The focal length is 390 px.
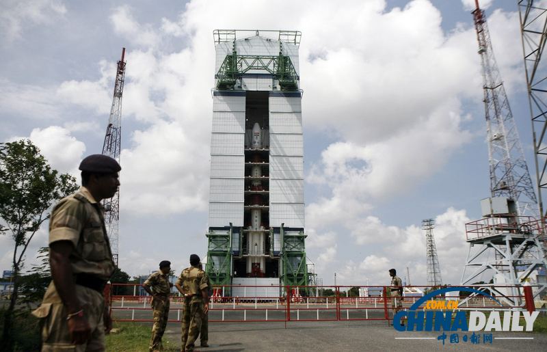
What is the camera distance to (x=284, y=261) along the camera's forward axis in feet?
123

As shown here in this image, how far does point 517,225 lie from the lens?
22172 mm

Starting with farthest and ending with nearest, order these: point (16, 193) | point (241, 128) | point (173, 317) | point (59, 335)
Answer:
point (241, 128) > point (173, 317) > point (16, 193) > point (59, 335)

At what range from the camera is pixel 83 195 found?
9.36 feet

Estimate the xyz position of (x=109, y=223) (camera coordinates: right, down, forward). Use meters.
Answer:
(-23.17, 6.74, 54.84)

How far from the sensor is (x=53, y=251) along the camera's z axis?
250 centimetres

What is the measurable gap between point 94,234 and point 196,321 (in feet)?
16.5

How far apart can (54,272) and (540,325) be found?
13.6m

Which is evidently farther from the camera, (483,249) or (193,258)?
(483,249)

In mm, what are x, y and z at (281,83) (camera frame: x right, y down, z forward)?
(840, -9931, 41562)

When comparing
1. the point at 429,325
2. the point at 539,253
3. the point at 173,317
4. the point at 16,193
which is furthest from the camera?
the point at 539,253

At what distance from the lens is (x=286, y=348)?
26.4ft

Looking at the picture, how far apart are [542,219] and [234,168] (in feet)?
89.2

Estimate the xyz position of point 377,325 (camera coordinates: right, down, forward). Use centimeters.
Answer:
(334, 483, 1255)

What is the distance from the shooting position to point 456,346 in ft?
27.2

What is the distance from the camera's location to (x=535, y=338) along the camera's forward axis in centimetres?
962

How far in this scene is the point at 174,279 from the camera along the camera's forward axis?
5216cm

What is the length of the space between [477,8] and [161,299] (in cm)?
5301

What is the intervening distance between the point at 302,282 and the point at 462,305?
701 inches

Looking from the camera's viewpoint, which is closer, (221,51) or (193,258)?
(193,258)

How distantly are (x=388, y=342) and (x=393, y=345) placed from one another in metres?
0.46

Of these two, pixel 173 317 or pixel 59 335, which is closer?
pixel 59 335

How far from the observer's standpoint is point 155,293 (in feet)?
27.1
